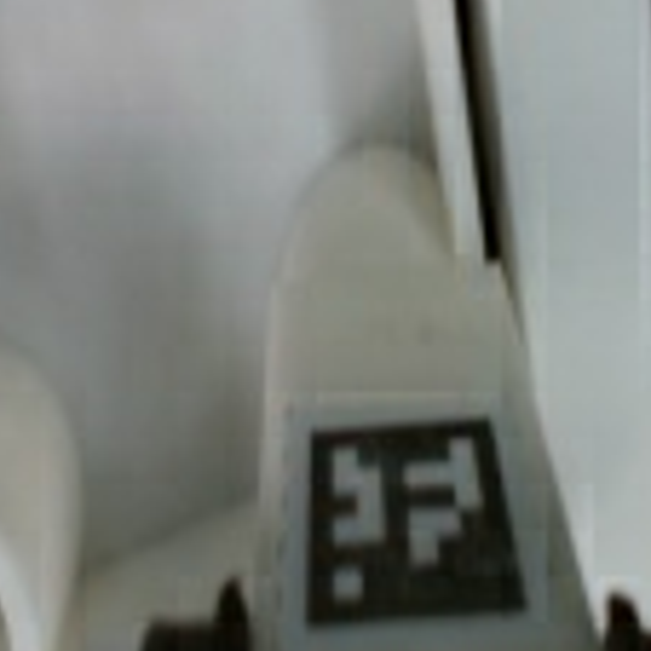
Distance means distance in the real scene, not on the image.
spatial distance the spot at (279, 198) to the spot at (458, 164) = 1.5 inches
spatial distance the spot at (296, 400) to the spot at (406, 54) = 2.2 inches
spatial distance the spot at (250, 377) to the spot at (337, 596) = 3.0 inches
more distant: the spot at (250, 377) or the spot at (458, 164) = The spot at (250, 377)
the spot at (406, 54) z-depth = 5.7 inches
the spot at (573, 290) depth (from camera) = 4.8 inches
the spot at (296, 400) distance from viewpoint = 3.8 inches
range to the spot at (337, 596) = 3.2 inches
